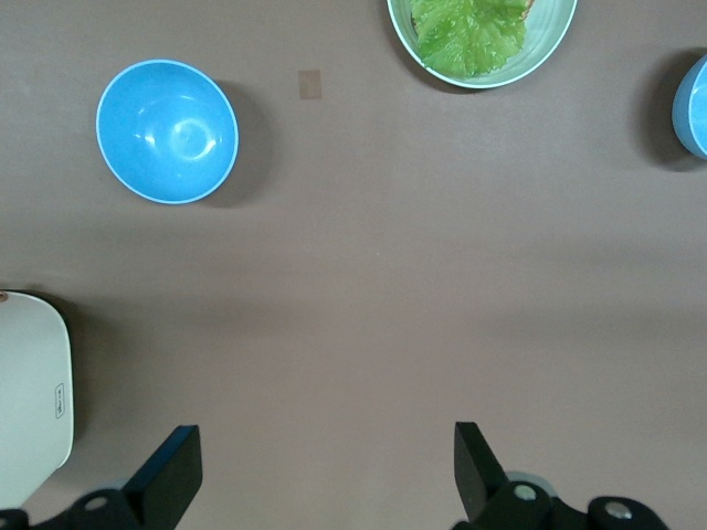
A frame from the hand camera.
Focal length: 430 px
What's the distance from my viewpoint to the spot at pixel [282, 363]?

approx. 0.532 metres

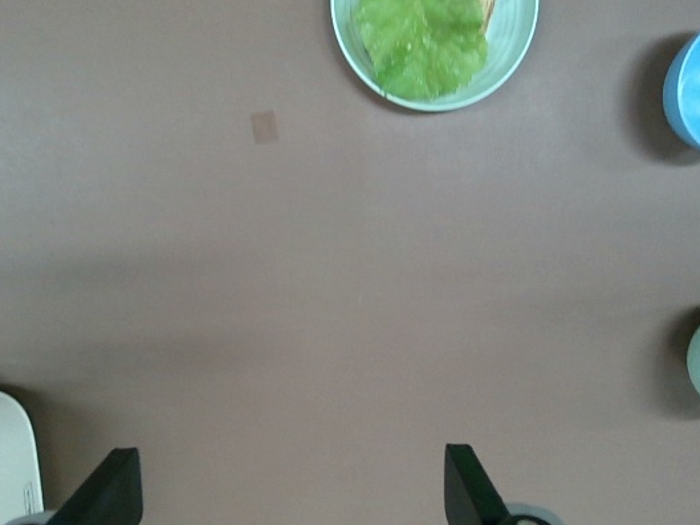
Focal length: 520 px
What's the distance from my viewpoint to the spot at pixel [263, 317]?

approx. 0.541 metres

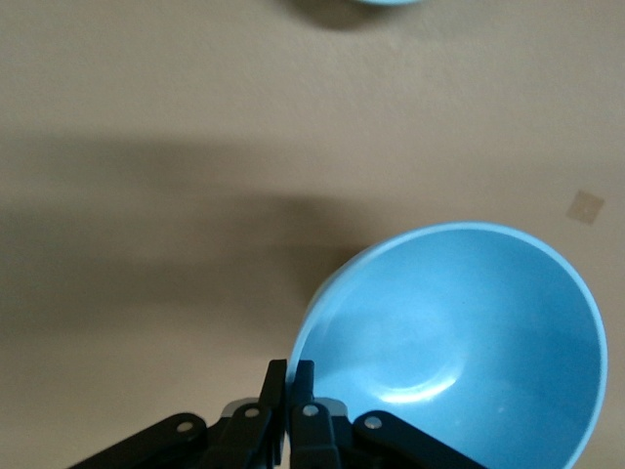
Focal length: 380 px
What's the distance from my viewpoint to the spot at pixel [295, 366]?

approx. 0.144 metres

